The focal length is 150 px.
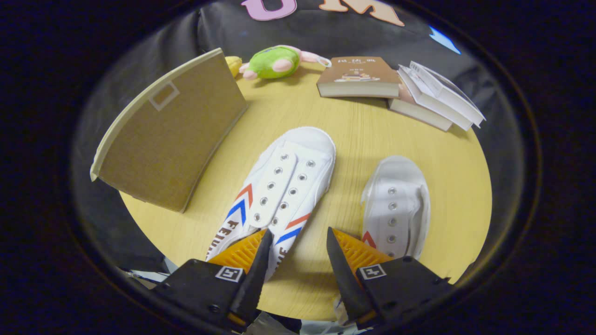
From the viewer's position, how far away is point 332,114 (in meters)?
0.258

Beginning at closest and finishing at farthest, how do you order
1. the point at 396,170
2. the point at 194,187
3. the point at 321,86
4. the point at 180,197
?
1. the point at 396,170
2. the point at 180,197
3. the point at 194,187
4. the point at 321,86

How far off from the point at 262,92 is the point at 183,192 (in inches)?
11.94

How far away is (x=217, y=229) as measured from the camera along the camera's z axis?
0.609 ft

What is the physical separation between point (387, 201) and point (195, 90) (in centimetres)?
29.6

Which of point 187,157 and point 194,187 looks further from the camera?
point 194,187

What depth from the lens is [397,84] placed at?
191mm

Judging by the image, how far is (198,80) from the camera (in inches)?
5.58

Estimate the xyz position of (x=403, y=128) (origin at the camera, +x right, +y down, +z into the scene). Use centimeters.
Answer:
(19.4, -9.9, 23.2)

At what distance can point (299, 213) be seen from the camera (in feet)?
0.452

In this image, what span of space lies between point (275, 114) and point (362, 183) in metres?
0.213

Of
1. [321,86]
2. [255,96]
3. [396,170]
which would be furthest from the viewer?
[255,96]

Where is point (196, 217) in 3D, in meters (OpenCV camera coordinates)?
(-0.170, 0.082, 0.195)

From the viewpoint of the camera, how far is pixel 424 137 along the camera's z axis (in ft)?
0.718

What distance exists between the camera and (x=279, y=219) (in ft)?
0.453

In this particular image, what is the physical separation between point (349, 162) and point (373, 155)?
0.144ft

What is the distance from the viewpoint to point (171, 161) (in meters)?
0.155

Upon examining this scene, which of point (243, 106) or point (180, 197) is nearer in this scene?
point (180, 197)

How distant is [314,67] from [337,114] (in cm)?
25.8

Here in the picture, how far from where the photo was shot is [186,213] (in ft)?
0.648

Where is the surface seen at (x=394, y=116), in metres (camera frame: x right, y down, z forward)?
(0.186, -0.131, 0.244)

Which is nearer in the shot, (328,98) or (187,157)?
(187,157)

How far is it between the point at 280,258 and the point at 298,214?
54mm
